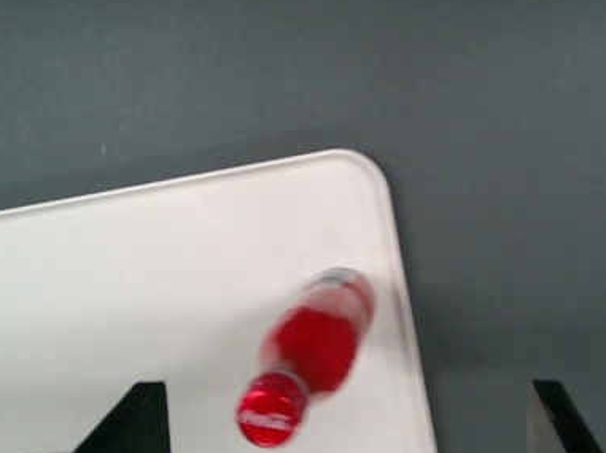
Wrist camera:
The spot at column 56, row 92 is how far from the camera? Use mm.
414 mm.
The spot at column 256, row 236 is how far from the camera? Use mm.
401 mm.
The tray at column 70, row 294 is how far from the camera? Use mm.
431 mm.
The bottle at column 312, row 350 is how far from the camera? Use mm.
282 mm.
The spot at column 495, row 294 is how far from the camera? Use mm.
378 mm.
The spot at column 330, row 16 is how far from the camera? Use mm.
373 mm.
